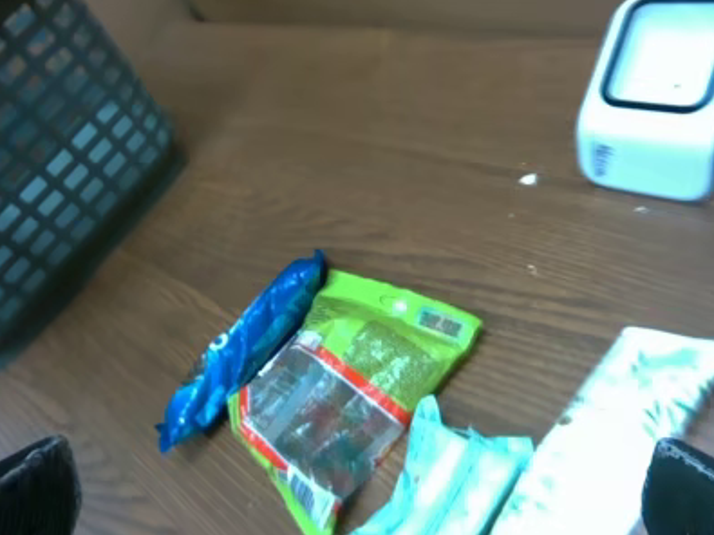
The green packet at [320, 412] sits 31 centimeters from the gripper's fingertips.
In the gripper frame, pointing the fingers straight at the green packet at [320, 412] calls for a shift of 3 centimeters to the left and 19 centimeters down.
